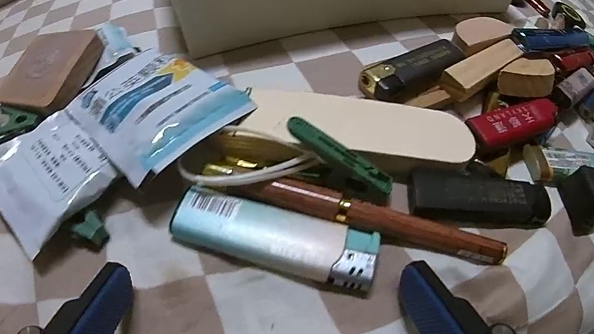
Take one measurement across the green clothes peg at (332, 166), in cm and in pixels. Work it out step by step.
Actual span ≈ 1.7 cm
Edge pixels: (323, 182), (345, 148)
Span in the image = √((345 - 323)² + (182 - 148)²) = 40 px
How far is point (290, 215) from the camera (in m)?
0.12
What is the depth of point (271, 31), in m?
0.20
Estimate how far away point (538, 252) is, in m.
0.11
